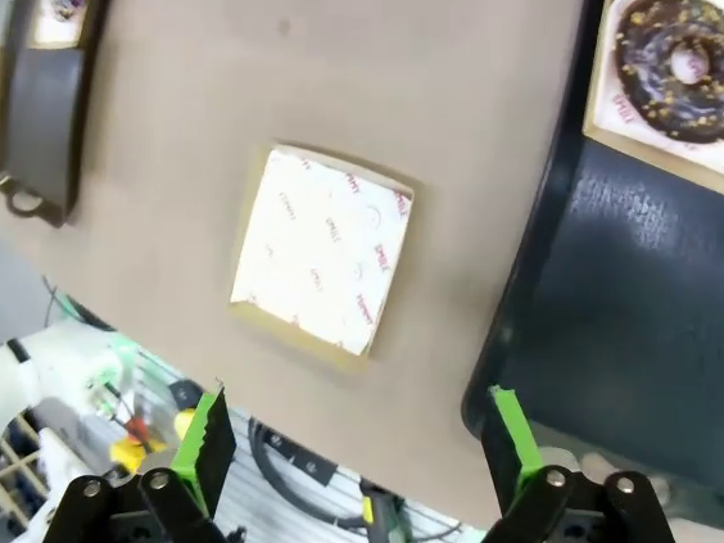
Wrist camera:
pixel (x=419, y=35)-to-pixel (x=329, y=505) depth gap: 322 mm
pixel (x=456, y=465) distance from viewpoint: 356 mm
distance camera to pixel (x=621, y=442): 291 mm
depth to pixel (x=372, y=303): 356 mm
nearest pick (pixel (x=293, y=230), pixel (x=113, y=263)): pixel (x=293, y=230)
